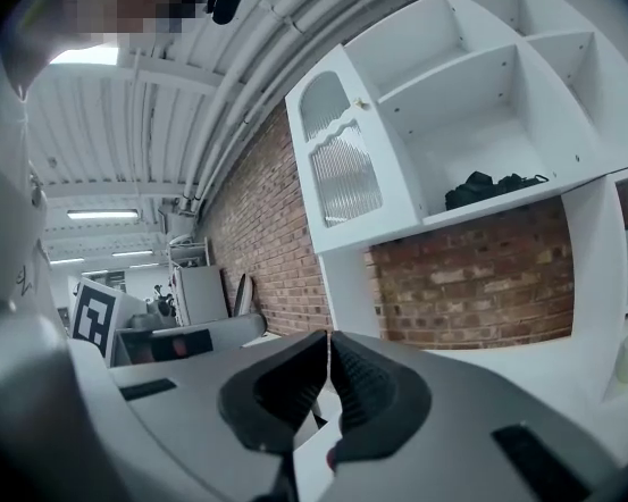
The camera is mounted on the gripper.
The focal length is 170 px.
[INFO] camera-to-point at (385, 259) distance: 67.3cm
[INFO] nearest to cam (the white cabinet door at (342, 168)|the point at (179, 187)): The white cabinet door at (342, 168)
[INFO] the brick wall at (483, 282) depth from viewpoint: 42.0cm
[INFO] distance the white cabinet door at (342, 168) to the point at (179, 187): 310.6cm
[INFO] the point at (186, 249) distance from lens: 237.7cm
[INFO] depth order the point at (332, 289) vs the point at (266, 243) - farther: The point at (266, 243)
[INFO] depth to the point at (240, 276): 179.0cm
